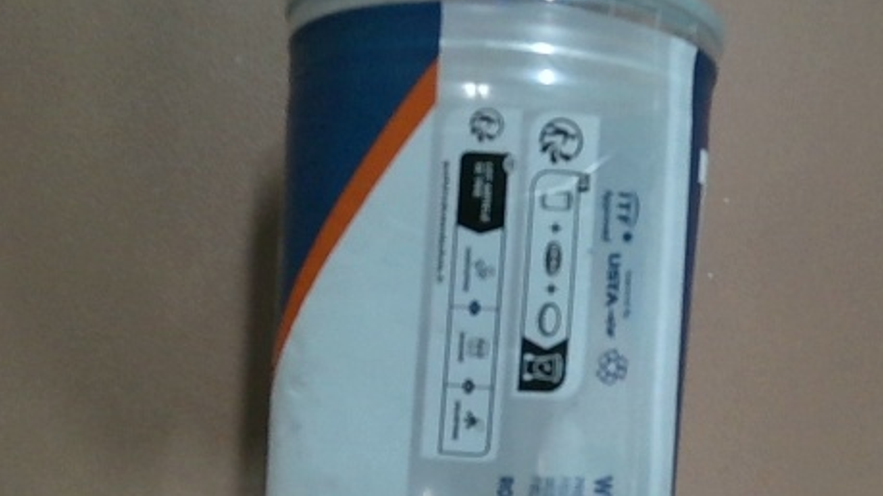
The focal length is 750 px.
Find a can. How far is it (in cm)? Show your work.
Location: (499, 104)
Endpoints: (279, 332), (681, 351)
Apparent span = sqrt((681 - 279)^2 + (351 - 332)^2) = 402 px
True span: about 5.6 cm
Depth = focal length * true span / apparent span = 750 * 5.6 / 402 = 10.4 cm
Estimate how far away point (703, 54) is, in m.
0.108
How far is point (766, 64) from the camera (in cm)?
20.2
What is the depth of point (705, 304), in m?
0.193
